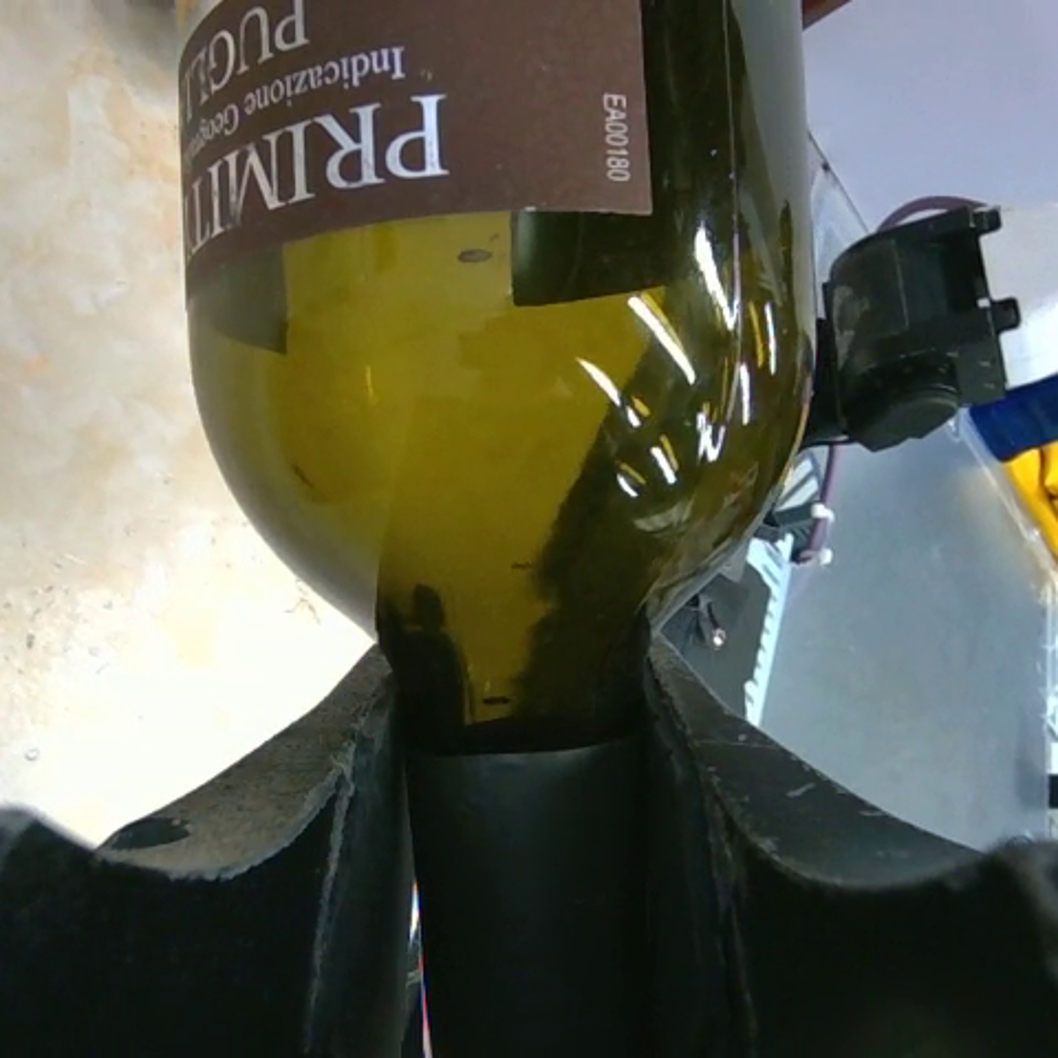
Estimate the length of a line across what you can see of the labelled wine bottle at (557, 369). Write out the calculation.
Physical span ≈ 6.7 cm
Opposite edges: (195, 381), (810, 362)
Span in pixels = √((810 - 195)² + (381 - 362)²) = 615 px
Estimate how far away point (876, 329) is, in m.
0.42
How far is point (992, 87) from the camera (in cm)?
64.3
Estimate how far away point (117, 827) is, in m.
0.25
